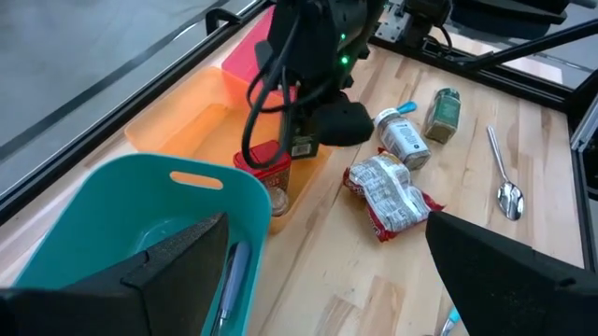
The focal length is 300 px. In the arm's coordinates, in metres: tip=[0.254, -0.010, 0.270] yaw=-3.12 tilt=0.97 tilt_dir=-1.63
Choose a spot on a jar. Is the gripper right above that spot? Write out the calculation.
Jar: pixel (266, 175)
Where the gripper would land: (281, 333)
Error right in the image ≈ -0.029 m
Error up in the image ≈ 0.163 m
Image right, in the arm's axes = (cos(yaw), sin(yaw)) = (cos(-3.12), sin(-3.12)) = (-1.000, -0.022)
Image up, in the arm's axes = (-sin(yaw), cos(yaw)) = (0.022, -1.000)
Move = error right · image right + error up · image up = -0.029 · (-1.000, -0.022) + 0.163 · (0.022, -1.000) = (0.033, -0.162) m
New position = tip + move = (0.254, -0.010) + (0.033, -0.162) = (0.287, -0.172) m
Distance to move = √(0.033² + (-0.162)²) = 0.165 m
Lined up (within 0.02 m)? 0.165 ≥ 0.02, so no
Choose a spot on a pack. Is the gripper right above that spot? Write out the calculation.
Pack: pixel (300, 147)
Where the gripper would land: (281, 333)
Error right in the image ≈ 0.014 m
Error up in the image ≈ 0.227 m
Image right, in the arm's axes = (cos(yaw), sin(yaw)) = (cos(-3.12), sin(-3.12)) = (-1.000, -0.022)
Image up, in the arm's axes = (-sin(yaw), cos(yaw)) = (0.022, -1.000)
Move = error right · image right + error up · image up = 0.014 · (-1.000, -0.022) + 0.227 · (0.022, -1.000) = (-0.009, -0.227) m
New position = tip + move = (0.254, -0.010) + (-0.009, -0.227) = (0.245, -0.237) m
Distance to move = √((-0.009)² + (-0.227)²) = 0.227 m
Lined up (within 0.02 m)? 0.227 ≥ 0.02, so no
